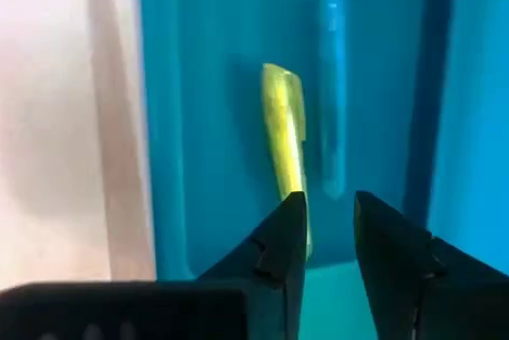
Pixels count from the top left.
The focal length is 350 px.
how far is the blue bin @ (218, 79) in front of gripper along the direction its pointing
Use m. About 0.046 m.
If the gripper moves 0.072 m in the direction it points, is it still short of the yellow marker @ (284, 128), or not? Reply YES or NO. NO
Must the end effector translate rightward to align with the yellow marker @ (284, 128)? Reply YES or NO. NO
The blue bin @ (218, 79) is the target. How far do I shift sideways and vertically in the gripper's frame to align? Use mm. It's 42 mm to the left and 30 mm up in the gripper's frame.
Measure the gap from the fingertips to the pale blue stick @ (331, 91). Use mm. Roughly 66 mm.
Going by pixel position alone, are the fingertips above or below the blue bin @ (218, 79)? The fingertips appear below the blue bin @ (218, 79) in the photo.
